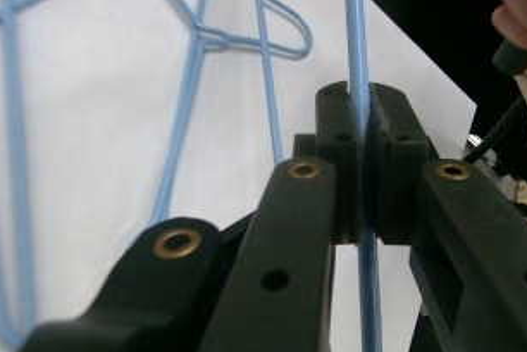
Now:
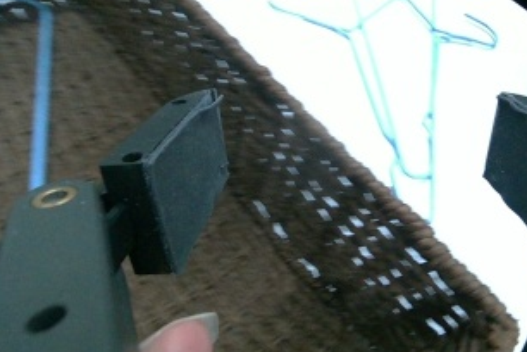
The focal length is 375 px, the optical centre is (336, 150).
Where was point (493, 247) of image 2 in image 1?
out of view
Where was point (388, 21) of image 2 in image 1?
[93, 9]
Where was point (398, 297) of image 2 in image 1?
out of view
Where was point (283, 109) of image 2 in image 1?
out of view
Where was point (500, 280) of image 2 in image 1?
out of view
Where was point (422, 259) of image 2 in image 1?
out of view
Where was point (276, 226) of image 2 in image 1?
out of view
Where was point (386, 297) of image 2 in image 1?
out of view
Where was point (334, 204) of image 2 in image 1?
out of view
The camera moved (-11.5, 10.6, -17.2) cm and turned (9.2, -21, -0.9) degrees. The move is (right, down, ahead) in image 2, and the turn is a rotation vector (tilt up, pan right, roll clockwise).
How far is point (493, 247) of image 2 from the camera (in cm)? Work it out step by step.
Same point in image 1: out of view, so can't triangulate
Depth ≈ 30.4 cm
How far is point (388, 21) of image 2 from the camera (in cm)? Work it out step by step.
Same point in image 1: (93, 9)
Lens distortion: small
Without the rotation = (93, 9) rotated by (-9.2, 21, 0.9) degrees = (264, 87)
Shift in x = 264 - 388 = -124 px
Pixels from centre = 264 - 336 = -72 px
Depth = (focal length · move right - pixels from centre · move ahead) / shift = (375 · (-11.5) - (-72) · (-17.2)) / (-124) = (-4312.5 - 1238.4) / (-124) = -5550.9 / (-124) = 44.8 cm
